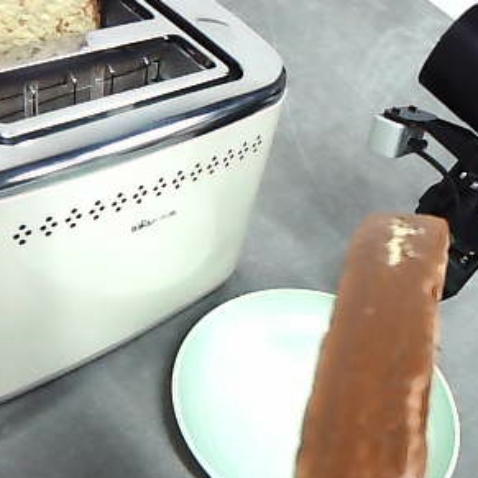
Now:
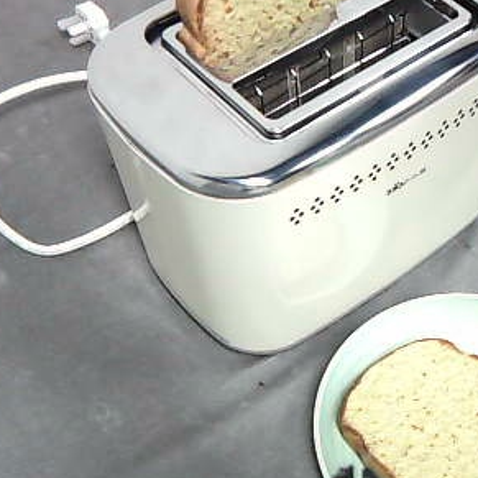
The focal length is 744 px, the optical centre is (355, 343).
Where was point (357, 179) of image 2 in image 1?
[98, 206]
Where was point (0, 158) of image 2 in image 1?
out of view
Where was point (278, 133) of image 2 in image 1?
[7, 139]
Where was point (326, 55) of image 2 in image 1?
[71, 80]
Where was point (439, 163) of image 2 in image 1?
[190, 209]
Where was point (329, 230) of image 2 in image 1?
[60, 261]
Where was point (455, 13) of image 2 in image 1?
[212, 65]
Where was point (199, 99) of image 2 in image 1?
out of view
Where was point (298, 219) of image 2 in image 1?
[23, 238]
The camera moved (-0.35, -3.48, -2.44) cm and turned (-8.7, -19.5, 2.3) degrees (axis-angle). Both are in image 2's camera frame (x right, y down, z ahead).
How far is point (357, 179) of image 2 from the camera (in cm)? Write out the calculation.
Match in image 1: (98, 206)
Lens distortion: small
Without the rotation = (98, 206) rotated by (8.7, 19.5, -2.3) degrees = (349, 101)
Disparity in y = 101 - 179 = -78 px
Pixels from centre = 101 - 343 = -242 px
Depth = (focal length * move down - pixels from centre * move ahead) / disparity = (744 * (-3.48) - (-242) * (-2.44)) / (-78) = (-2589.12 - 590.48) / (-78) = -3179.6 / (-78) = 40.8 cm
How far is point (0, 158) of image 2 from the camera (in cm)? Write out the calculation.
Match in image 1: out of view, so can't triangulate
Depth ≈ 62.8 cm
